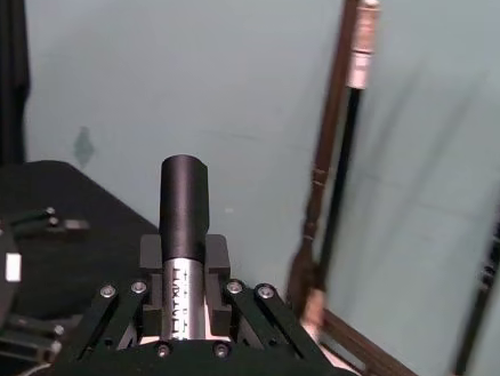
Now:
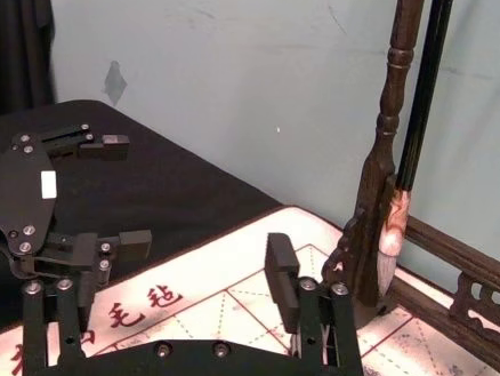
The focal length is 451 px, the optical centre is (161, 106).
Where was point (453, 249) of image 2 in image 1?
[359, 344]
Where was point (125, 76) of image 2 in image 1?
[93, 142]
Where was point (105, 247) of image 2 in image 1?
[58, 329]
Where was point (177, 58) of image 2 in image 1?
[143, 133]
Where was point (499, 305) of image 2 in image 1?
out of view
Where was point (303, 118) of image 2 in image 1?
[251, 202]
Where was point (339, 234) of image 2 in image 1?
hidden
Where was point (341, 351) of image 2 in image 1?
on the gripper
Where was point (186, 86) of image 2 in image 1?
[150, 160]
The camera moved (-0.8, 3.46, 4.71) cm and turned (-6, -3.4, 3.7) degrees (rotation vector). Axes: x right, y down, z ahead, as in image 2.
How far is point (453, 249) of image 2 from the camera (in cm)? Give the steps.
Match in image 1: (359, 344)
Lens distortion: small
Corrected for the turn = (359, 344) rotated by (6, 3.4, -3.7) degrees = (395, 279)
Disparity in x = 395 - 453 = -58 px
Pixels from centre = 395 - 161 = 234 px
Depth = (focal length × move right - pixels from centre × move ahead) / disparity = (451 × (-0.8) - 234 × 4.71) / (-58) = (-360.8 - 1102.14) / (-58) = -1462.94 / (-58) = 25.2 cm
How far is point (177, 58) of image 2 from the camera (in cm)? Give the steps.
Match in image 1: (143, 133)
Lens distortion: small
Corrected for the turn = (143, 133) rotated by (6, 3.4, -3.7) degrees = (170, 86)
Disparity in y = 86 - 58 = 28 px
Pixels from centre = 86 - 106 = -20 px
Depth = (focal length × move down - pixels from centre × move ahead) / disparity = (451 × 3.46 - (-20) × 4.71) / 28 = (1560.46 - (-94.2)) / 28 = 1654.66 / 28 = 59.1 cm
